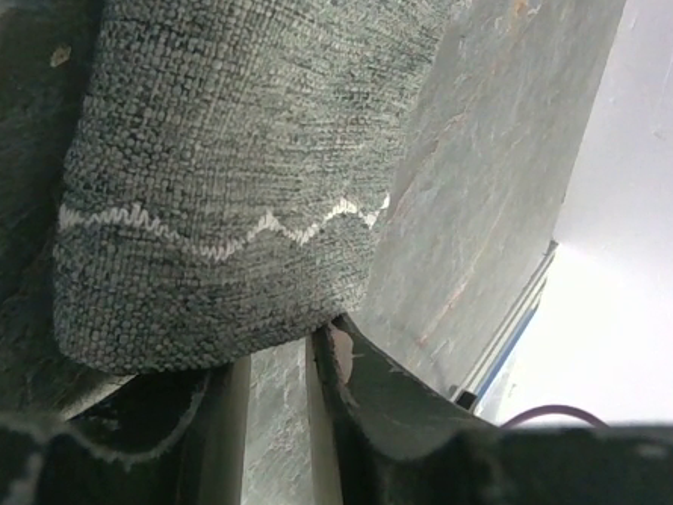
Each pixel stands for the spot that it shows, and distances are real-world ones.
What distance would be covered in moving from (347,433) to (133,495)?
32 millimetres

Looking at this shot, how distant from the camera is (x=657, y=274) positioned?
593mm

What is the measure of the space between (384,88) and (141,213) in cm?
5.3

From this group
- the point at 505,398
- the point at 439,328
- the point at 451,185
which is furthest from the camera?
the point at 505,398

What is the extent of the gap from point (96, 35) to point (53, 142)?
16mm

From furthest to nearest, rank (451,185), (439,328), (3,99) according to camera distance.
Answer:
(439,328) → (451,185) → (3,99)

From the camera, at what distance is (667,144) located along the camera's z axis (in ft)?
1.745

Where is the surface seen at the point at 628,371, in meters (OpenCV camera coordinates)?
(0.278, 0.113, 0.656)

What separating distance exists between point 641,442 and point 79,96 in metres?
0.083

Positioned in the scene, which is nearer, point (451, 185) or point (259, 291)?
point (259, 291)

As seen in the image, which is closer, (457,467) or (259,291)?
(457,467)

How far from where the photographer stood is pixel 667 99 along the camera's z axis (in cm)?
51.5

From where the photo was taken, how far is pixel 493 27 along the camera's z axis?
0.238 metres

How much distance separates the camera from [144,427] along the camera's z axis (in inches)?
2.89

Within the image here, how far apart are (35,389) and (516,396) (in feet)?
2.260

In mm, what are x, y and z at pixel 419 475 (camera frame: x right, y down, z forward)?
(5, 14, 43)

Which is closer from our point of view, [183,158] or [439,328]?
[183,158]

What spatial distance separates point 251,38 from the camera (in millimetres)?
85

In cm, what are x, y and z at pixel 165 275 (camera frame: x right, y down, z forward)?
(-2.4, 0.3, 8.9)

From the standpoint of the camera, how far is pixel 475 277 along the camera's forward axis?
37.1 centimetres

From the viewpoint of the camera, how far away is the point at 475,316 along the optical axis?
41.5 centimetres

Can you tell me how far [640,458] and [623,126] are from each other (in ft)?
1.842

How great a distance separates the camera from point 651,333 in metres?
0.624
